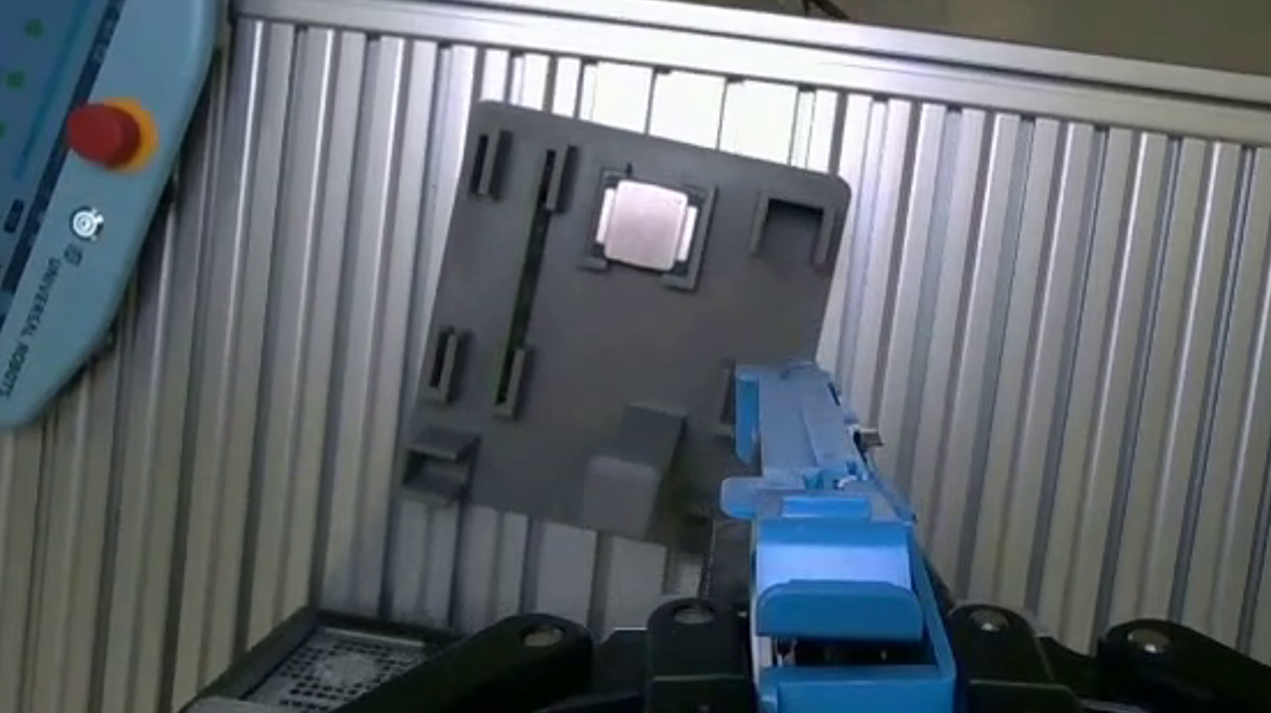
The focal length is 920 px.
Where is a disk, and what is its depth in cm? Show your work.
Location: (644, 222)
Edges: (597, 216), (692, 237)
Size in pixels = √((692 − 597)² + (237 − 216)²) = 97 px
Real size ≈ 5.1 cm
Distance from the camera = focal length × real size ÷ size in pixels = 920 × 5.1 ÷ 97 = 48.4 cm
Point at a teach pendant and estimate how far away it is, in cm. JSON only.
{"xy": [61, 144], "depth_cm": 46.6}
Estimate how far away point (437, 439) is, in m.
0.47
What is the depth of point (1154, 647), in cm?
11.3
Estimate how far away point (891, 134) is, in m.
0.50
